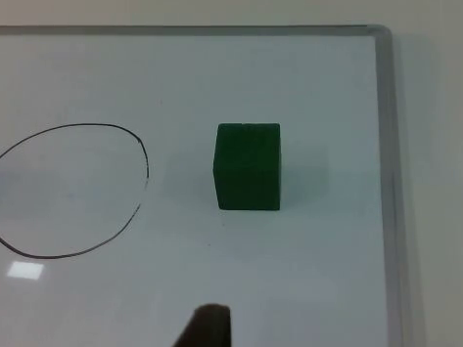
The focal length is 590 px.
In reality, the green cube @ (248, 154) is 1.9 in wide.
